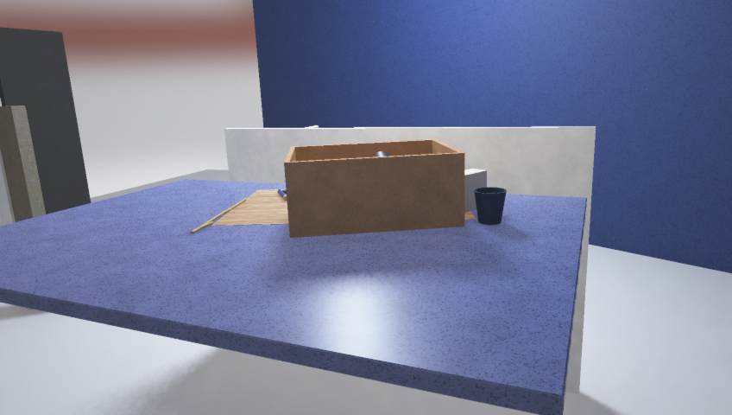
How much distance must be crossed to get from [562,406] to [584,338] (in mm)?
1863

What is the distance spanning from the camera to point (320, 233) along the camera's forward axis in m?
1.163

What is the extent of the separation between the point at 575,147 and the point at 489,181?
0.297m

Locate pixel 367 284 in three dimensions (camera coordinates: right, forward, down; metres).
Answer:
(0.002, 0.875, 0.129)

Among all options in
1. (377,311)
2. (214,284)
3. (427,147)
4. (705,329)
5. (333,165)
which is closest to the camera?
(377,311)

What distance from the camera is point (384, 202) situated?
1160 millimetres

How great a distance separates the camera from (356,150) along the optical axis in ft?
4.647

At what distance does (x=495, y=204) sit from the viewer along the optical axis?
1.176 m

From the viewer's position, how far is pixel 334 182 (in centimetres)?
113.9

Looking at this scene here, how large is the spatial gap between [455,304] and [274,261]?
0.389m

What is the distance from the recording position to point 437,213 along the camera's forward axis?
117.6cm

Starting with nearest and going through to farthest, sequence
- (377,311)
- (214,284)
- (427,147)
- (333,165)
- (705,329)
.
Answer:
1. (377,311)
2. (214,284)
3. (333,165)
4. (427,147)
5. (705,329)

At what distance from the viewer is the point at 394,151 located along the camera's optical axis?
56.18 inches

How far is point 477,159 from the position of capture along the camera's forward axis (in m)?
1.795

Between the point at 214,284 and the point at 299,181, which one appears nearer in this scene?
the point at 214,284

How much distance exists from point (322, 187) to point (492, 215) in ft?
1.294

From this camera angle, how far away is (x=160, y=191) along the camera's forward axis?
1.767 m

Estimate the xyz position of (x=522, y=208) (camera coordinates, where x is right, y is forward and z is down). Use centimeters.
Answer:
(40.3, 132.9, 0.3)

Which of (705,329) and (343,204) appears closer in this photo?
(343,204)

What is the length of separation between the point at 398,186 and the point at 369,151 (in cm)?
29.4

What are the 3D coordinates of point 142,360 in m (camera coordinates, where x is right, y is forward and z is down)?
(-0.951, 2.203, 0.650)

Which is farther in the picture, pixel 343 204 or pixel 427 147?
pixel 427 147

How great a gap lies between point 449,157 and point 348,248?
306mm
